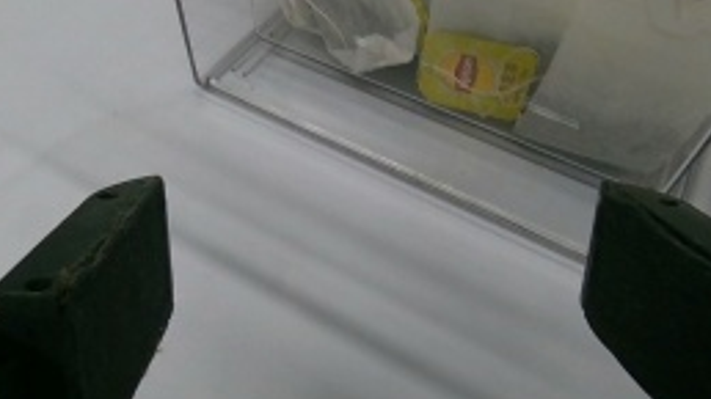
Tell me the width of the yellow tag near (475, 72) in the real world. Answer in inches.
1.2 inches
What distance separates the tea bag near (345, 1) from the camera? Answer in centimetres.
17.9 centimetres
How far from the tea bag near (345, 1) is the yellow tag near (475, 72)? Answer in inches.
1.7 inches
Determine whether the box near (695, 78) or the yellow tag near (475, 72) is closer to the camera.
the box
